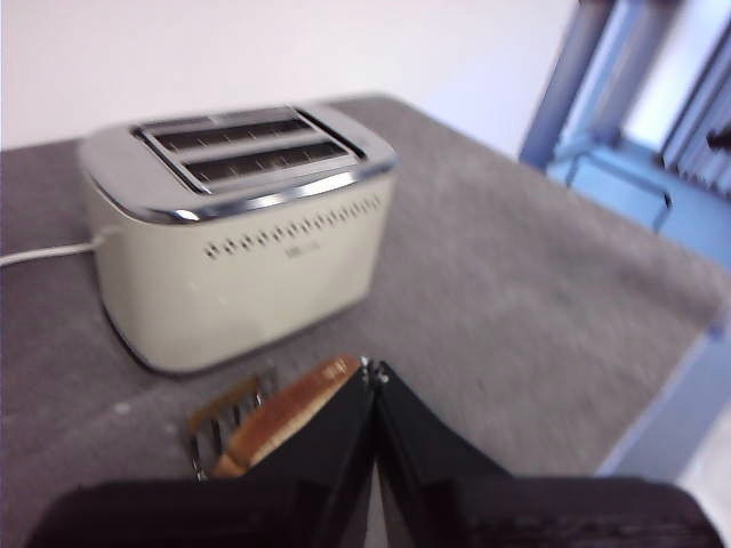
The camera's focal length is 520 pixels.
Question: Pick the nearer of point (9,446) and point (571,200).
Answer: point (9,446)

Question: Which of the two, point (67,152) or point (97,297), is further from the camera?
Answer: point (67,152)

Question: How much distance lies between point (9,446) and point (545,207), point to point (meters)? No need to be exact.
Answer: 0.75

